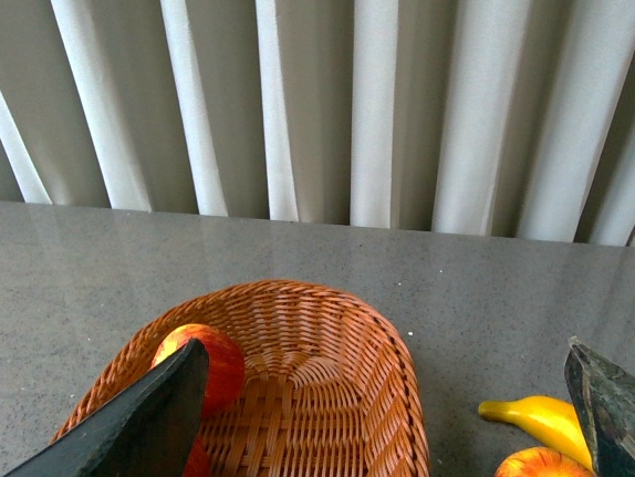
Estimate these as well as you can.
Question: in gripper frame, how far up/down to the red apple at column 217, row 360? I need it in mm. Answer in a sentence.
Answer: The up/down move of the end effector in its own frame that lines it up with the red apple at column 217, row 360 is 157 millimeters down.

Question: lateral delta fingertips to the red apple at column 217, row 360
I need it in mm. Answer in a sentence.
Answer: The arm's lateral step to align the jaws with the red apple at column 217, row 360 is 101 millimeters left.

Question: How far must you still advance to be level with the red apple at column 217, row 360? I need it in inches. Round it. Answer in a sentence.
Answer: Along the tool axis, the red apple at column 217, row 360 sits beyond the tool tip by 7 inches.

